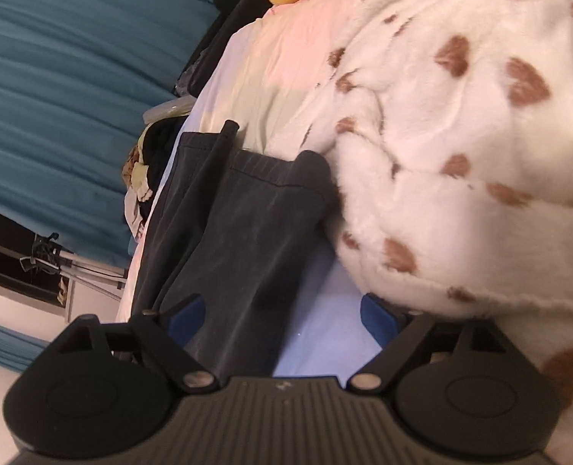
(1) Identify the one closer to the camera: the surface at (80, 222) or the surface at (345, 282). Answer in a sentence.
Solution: The surface at (345, 282) is closest.
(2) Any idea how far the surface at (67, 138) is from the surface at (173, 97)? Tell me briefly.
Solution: 661 mm
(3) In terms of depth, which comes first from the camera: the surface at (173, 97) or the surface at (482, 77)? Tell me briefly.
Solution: The surface at (482, 77), it seems.
